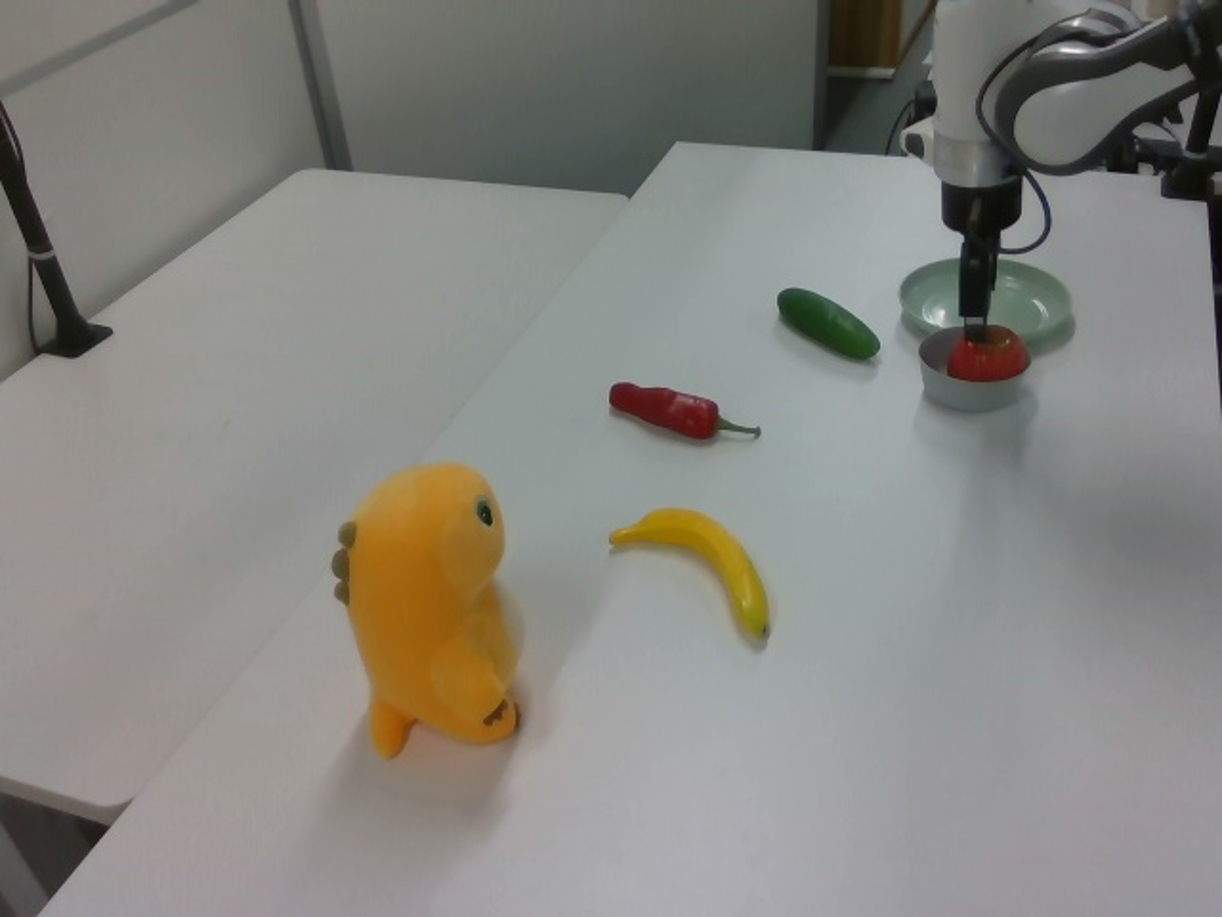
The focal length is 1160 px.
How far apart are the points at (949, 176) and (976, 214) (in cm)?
4.7
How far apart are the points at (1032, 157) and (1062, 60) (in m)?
0.077
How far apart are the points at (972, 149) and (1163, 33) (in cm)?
21.3
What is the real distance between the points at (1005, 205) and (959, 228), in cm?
4.7
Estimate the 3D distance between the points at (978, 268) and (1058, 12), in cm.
23.6
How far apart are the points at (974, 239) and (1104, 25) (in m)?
0.227
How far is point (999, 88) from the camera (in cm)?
102.2
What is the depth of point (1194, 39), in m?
0.862
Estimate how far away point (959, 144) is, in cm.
106.5
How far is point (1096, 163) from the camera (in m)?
0.949
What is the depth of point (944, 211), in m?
1.138
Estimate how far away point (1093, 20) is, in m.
0.971
